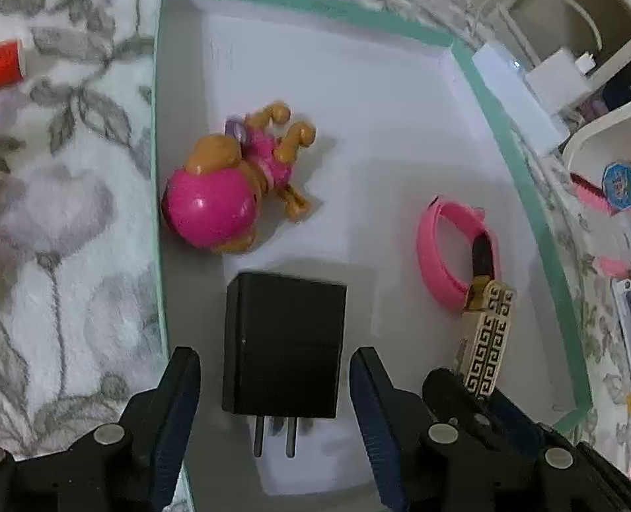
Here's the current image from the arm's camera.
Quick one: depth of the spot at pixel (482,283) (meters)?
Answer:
0.18
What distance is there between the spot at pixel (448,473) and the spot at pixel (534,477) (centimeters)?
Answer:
2
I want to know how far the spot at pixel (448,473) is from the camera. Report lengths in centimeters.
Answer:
7
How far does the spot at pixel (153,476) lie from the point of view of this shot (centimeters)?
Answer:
7
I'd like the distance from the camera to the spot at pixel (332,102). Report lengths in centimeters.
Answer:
23
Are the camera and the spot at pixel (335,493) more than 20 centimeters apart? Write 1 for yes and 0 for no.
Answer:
0
